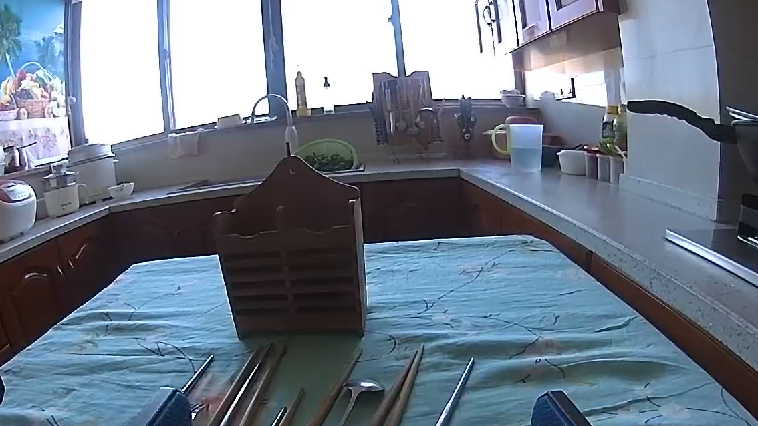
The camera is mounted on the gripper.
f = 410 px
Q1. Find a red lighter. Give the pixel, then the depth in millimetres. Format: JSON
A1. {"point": null, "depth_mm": null}

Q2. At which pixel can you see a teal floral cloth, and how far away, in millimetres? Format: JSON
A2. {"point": [518, 321], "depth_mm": 389}

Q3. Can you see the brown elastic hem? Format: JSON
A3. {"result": false}

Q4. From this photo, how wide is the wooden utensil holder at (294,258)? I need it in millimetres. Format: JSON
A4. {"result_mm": 141}

